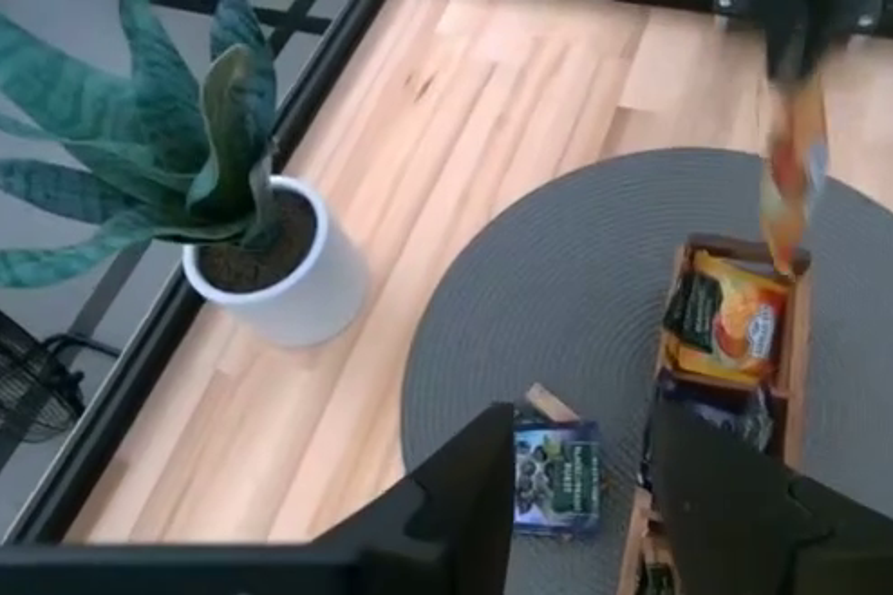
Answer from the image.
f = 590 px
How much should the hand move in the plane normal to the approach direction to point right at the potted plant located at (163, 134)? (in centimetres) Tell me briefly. You'd move 19.3 centimetres left and 4.9 centimetres up.
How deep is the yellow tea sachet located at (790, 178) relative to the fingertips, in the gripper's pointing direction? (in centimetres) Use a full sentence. Along the gripper's pointing direction, the yellow tea sachet located at (790, 178) lies ahead of the fingertips by 6.7 centimetres.
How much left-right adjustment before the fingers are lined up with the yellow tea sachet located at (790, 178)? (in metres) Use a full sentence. Seen from the wrist camera, the yellow tea sachet located at (790, 178) is offset from the fingertips by 0.060 metres right.
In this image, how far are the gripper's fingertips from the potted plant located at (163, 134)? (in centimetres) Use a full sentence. The potted plant located at (163, 134) sits 28.6 centimetres from the gripper's fingertips.
